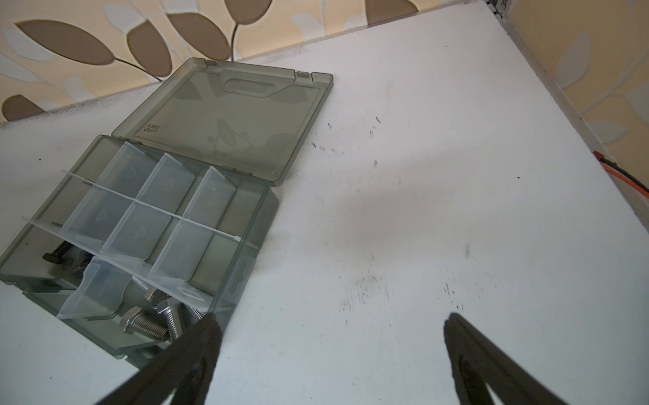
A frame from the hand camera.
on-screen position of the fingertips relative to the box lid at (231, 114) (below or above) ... below
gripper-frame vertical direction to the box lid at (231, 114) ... up
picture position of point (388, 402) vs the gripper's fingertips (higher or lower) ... lower
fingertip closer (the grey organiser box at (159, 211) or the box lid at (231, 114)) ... the grey organiser box
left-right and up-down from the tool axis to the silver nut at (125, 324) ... 22.2cm left and 13.8cm down
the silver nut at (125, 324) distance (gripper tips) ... 28.0cm
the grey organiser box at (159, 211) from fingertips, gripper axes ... 22.1cm left, 6.0cm down and 19.3cm forward
